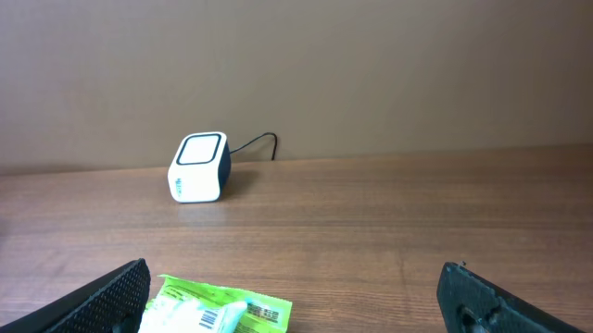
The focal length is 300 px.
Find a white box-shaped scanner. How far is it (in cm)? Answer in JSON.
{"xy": [200, 165], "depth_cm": 50.4}
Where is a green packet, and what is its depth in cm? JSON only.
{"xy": [264, 319], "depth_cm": 26.5}
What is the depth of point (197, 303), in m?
0.259
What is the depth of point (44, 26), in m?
0.577
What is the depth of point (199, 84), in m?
0.594
